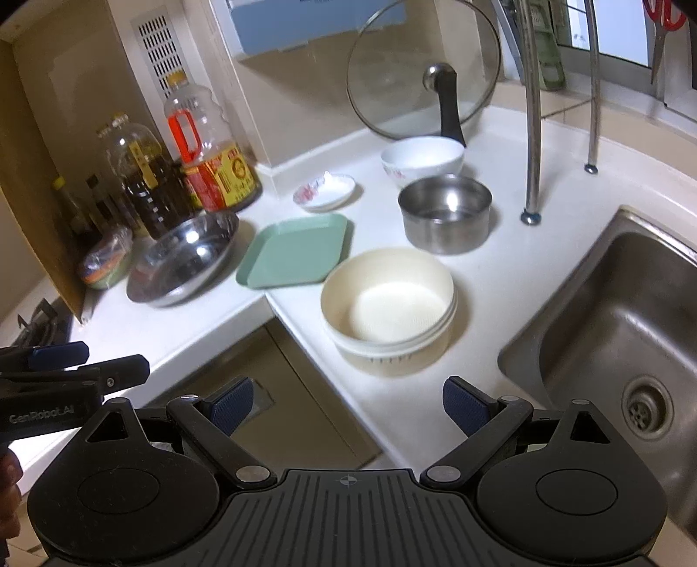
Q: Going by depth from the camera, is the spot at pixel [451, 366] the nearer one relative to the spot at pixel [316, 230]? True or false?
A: True
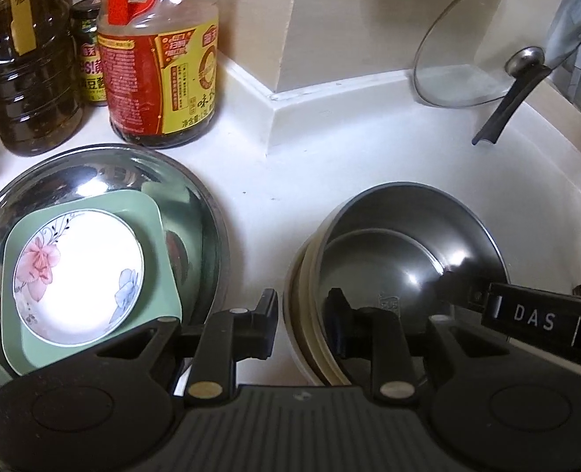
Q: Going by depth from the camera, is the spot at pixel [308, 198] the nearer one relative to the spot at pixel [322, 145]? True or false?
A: True
